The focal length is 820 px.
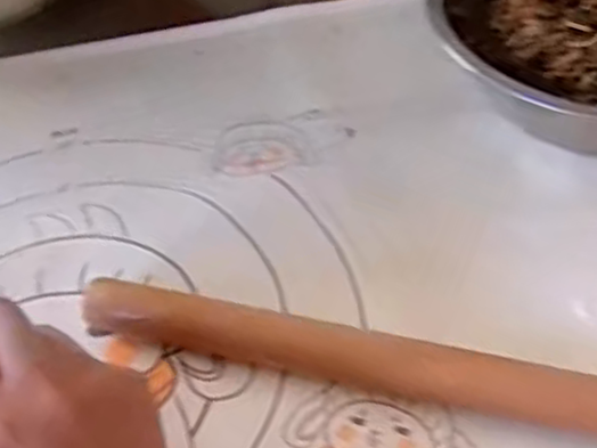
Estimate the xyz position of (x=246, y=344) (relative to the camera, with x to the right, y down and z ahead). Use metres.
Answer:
(-0.025, 0.057, 0.393)

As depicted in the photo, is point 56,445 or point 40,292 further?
point 40,292

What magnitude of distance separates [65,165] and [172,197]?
3.02 inches

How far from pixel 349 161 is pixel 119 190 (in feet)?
0.455

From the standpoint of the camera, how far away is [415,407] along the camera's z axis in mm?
389

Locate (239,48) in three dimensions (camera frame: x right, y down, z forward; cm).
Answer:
(-4.1, -12.2, 55.9)

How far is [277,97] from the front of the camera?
0.539 m

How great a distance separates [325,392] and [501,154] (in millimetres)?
181

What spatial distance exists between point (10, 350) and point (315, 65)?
0.328m

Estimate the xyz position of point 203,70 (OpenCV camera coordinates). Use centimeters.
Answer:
(-6.4, -10.4, 54.4)

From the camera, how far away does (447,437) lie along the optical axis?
1.243 ft

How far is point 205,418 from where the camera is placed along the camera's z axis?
0.389 m

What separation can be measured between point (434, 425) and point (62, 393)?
17.9 cm

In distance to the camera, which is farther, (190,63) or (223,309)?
(190,63)

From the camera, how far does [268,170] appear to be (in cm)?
49.2

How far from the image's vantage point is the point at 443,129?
1.634 ft

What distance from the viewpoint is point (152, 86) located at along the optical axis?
534mm

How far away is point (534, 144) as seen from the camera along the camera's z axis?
483mm

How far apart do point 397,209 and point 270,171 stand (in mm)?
80

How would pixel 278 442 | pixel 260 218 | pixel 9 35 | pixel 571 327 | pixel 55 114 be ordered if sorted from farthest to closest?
pixel 9 35
pixel 55 114
pixel 260 218
pixel 571 327
pixel 278 442

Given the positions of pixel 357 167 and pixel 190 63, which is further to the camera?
pixel 190 63

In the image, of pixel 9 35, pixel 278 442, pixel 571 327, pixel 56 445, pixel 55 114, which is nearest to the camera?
pixel 56 445

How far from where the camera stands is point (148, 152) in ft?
1.670
